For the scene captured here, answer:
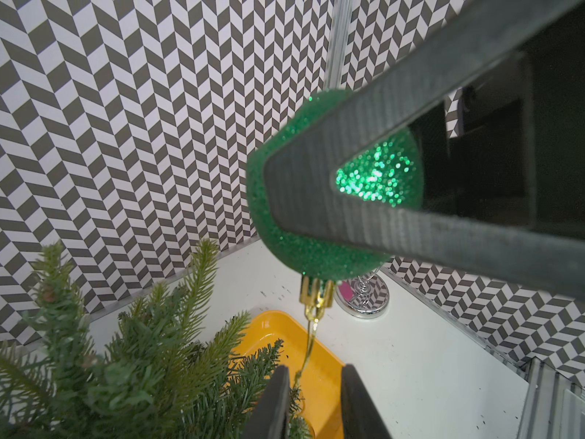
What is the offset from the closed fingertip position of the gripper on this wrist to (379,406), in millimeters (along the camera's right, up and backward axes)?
(154, -261, -333)

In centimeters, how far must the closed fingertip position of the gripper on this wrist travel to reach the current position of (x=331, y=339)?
46.9

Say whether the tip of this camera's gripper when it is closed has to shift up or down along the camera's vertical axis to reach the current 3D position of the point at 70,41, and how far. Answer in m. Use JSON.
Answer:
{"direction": "up", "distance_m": 0.263}

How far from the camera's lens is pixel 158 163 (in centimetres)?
46.2

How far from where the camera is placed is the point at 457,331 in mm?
555

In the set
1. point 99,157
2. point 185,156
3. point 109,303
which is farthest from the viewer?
point 109,303

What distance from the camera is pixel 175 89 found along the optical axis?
0.425 m

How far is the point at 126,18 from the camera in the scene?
0.348 m

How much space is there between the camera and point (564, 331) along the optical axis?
473 mm

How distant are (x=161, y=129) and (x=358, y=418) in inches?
19.25

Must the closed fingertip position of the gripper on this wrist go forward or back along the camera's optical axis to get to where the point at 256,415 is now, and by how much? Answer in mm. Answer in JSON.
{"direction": "back", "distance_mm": 28}

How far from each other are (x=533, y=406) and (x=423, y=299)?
0.874 feet

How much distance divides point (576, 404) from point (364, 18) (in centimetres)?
86.1

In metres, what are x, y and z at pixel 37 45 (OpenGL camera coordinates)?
(-0.304, 0.194, -0.310)

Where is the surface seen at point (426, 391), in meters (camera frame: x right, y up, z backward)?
(0.257, -0.309, -0.453)

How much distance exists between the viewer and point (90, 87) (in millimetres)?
356

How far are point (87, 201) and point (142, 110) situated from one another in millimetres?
169

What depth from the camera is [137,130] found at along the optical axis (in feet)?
1.367

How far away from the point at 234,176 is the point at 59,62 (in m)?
0.319

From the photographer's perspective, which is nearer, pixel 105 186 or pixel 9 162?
pixel 9 162

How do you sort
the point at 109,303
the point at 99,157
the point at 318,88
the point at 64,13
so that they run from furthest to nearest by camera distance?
the point at 318,88 → the point at 109,303 → the point at 99,157 → the point at 64,13

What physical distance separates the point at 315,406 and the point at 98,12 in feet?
2.070

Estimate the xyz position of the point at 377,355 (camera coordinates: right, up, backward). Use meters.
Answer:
(0.177, -0.264, -0.496)

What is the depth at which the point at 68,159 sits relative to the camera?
0.377m

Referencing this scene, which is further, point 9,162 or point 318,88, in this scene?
point 318,88

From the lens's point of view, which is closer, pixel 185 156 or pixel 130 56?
pixel 130 56

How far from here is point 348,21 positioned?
0.554 m
